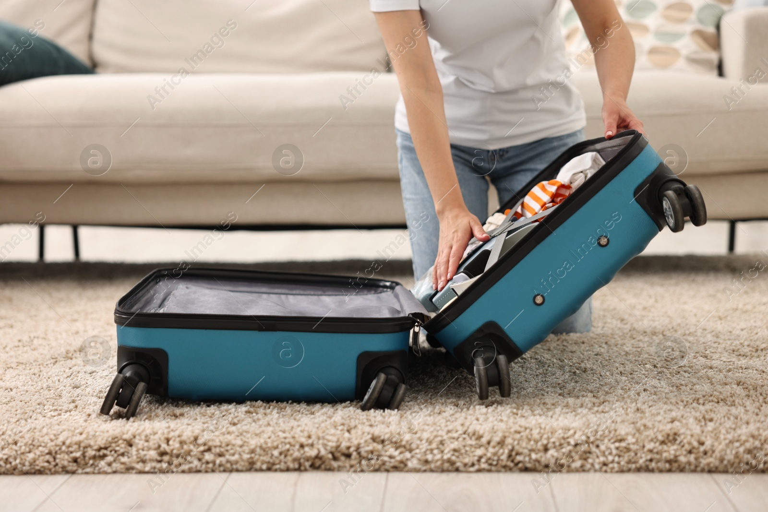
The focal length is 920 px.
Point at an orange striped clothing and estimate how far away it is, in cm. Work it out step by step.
Position in the image: (543, 198)
Opposite edges: (514, 215), (570, 185)
Span in pixels = sqrt((570 - 514)**2 + (215 - 185)**2) = 64 px
Physical span ~ 8.6 cm
Distance from the camera = focal length * physical span / span in pixels = 920 * 8.6 / 64 = 123.6 cm
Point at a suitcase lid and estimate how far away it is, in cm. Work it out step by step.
Position in the image: (267, 302)
Opposite edges: (121, 297), (426, 311)
Span in pixels = sqrt((426 - 121)**2 + (311 - 297)**2) = 305 px
Physical span ~ 41.4 cm
Distance from the camera = focal length * physical span / span in pixels = 920 * 41.4 / 305 = 124.9 cm
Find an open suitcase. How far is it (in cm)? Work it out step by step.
Position in the image: (387, 315)
Opposite edges: (111, 388), (705, 213)
Span in pixels = sqrt((705 - 111)**2 + (388 - 213)**2) = 619 px
Physical span ~ 77.1 cm
Distance from the camera = focal length * physical span / span in pixels = 920 * 77.1 / 619 = 114.6 cm
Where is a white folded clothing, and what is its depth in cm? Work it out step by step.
Position in the image: (580, 169)
Opposite edges: (559, 181), (601, 157)
Span in pixels = sqrt((601 - 559)**2 + (181 - 157)**2) = 48 px
Physical span ~ 6.7 cm
Distance from the camera = focal length * physical span / span in pixels = 920 * 6.7 / 48 = 128.4 cm
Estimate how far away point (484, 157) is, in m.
1.48
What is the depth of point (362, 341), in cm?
114.7
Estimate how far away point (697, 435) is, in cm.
106.0
